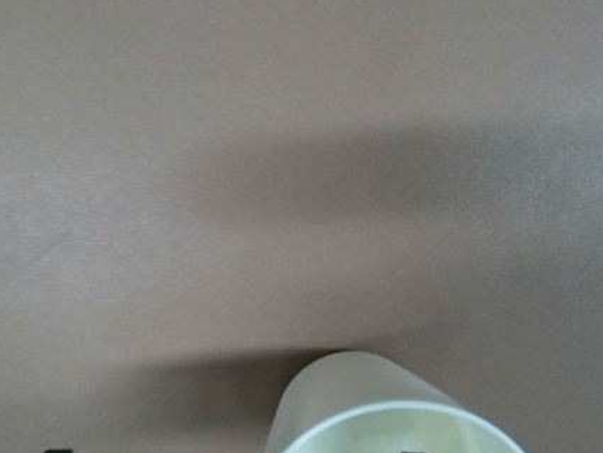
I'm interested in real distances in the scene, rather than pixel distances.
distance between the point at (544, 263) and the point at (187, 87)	0.15m
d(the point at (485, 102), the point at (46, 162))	0.16m
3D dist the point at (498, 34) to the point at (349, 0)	0.06m
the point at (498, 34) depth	0.21m
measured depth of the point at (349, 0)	0.21m
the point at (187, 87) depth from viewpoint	0.20m
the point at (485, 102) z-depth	0.21m
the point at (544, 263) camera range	0.22m
